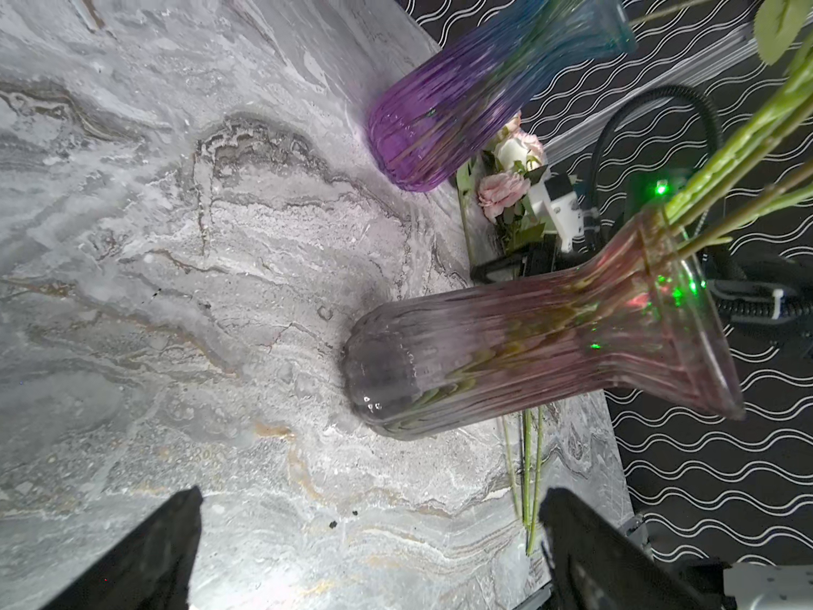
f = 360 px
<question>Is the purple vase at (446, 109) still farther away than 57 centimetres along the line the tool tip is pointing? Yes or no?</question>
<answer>no</answer>
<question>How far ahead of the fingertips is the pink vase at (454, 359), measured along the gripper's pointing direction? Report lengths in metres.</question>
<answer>0.120 metres</answer>
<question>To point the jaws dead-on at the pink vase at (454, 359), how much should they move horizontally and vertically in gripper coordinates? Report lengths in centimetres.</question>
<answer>4.7 centimetres to the right, 3.7 centimetres down</answer>
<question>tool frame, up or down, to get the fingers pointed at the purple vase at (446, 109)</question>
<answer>up</answer>
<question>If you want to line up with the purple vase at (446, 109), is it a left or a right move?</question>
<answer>right</answer>
